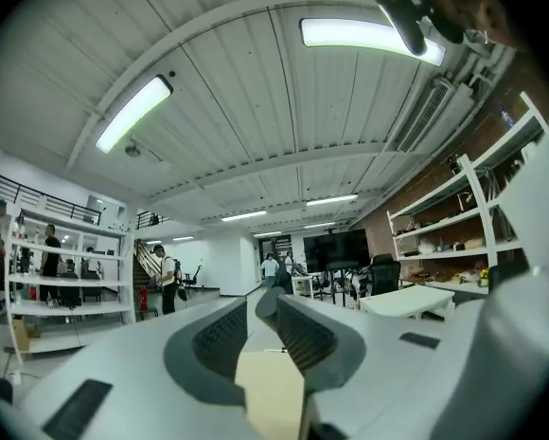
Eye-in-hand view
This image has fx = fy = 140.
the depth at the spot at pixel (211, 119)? 144 cm
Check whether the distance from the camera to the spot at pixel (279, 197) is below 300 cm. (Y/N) N
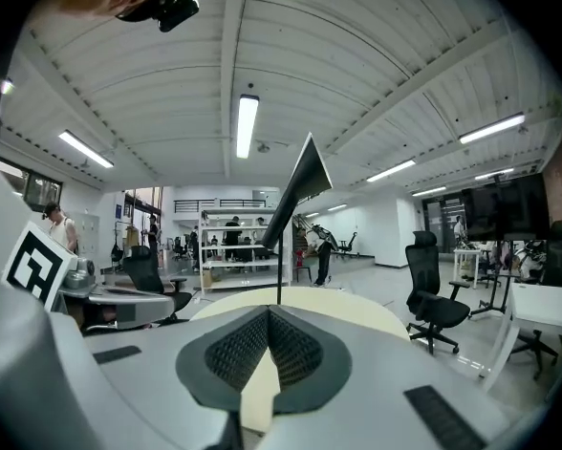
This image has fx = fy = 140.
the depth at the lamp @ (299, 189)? 34 cm
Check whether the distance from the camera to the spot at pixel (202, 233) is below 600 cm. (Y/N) Y
